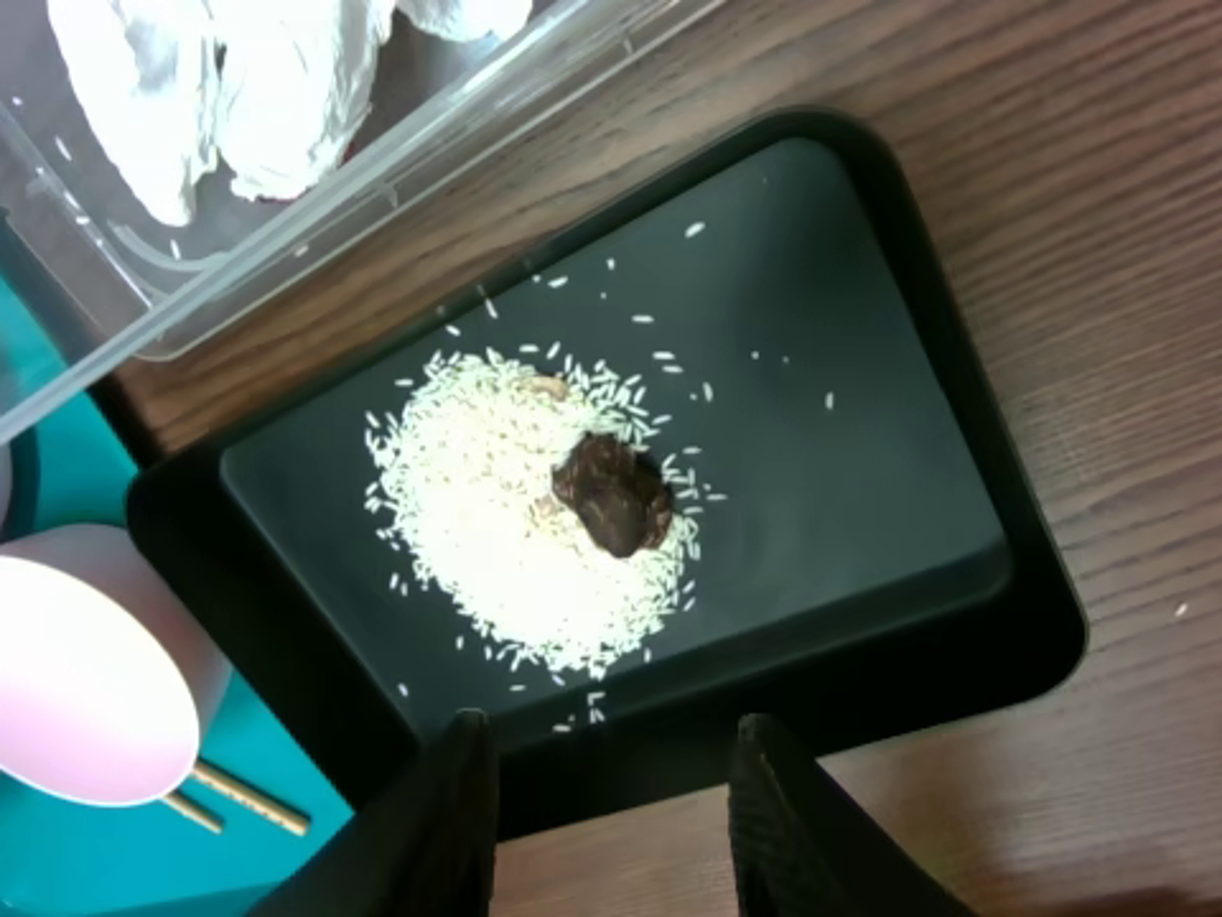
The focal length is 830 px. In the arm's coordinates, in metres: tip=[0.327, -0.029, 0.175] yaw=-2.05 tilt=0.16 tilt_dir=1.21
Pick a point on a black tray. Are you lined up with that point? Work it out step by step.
Black tray: pixel (884, 622)
Spot straight below the gripper: (705, 319)
Offset right in the picture ≈ 0.069 m
Offset up in the picture ≈ -0.105 m
Picture right, in the arm's axes = (cos(yaw), sin(yaw)) = (cos(-2.05), sin(-2.05)) = (-0.461, -0.887)
Picture up, in the arm's axes = (-sin(yaw), cos(yaw)) = (0.887, -0.461)
Move = offset right × picture right + offset up × picture up = 0.069 × (-0.461, -0.887) + (-0.105) × (0.887, -0.461) = (-0.125, -0.013) m
Target = tip + move = (0.327, -0.029) + (-0.125, -0.013) = (0.202, -0.042) m
Distance to move = √((-0.125)² + (-0.013)²) = 0.126 m
Lined up (within 0.02 m)? 0.126 ≥ 0.02, so no
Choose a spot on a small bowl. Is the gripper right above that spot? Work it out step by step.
Small bowl: pixel (64, 658)
Spot straight below the gripper: (705, 319)
Offset right in the picture ≈ -0.227 m
Offset up in the picture ≈ -0.128 m
Picture right, in the arm's axes = (cos(yaw), sin(yaw)) = (cos(-2.05), sin(-2.05)) = (-0.461, -0.887)
Picture up, in the arm's axes = (-sin(yaw), cos(yaw)) = (0.887, -0.461)
Move = offset right × picture right + offset up × picture up = -0.227 × (-0.461, -0.887) + (-0.128) × (0.887, -0.461) = (-0.009, 0.260) m
Target = tip + move = (0.327, -0.029) + (-0.009, 0.260) = (0.318, 0.231) m
Distance to move = √((-0.009)² + 0.260²) = 0.260 m
Lined up (within 0.02 m)? 0.260 ≥ 0.02, so no
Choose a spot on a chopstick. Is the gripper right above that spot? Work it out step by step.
Chopstick: pixel (291, 818)
Spot straight below the gripper: (705, 319)
Offset right in the picture ≈ -0.180 m
Offset up in the picture ≈ -0.250 m
Picture right, in the arm's axes = (cos(yaw), sin(yaw)) = (cos(-2.05), sin(-2.05)) = (-0.461, -0.887)
Picture up, in the arm's axes = (-sin(yaw), cos(yaw)) = (0.887, -0.461)
Move = offset right × picture right + offset up × picture up = -0.180 × (-0.461, -0.887) + (-0.250) × (0.887, -0.461) = (-0.139, 0.275) m
Target = tip + move = (0.327, -0.029) + (-0.139, 0.275) = (0.188, 0.246) m
Distance to move = √((-0.139)² + 0.275²) = 0.308 m
Lined up (within 0.02 m)? 0.308 ≥ 0.02, so no
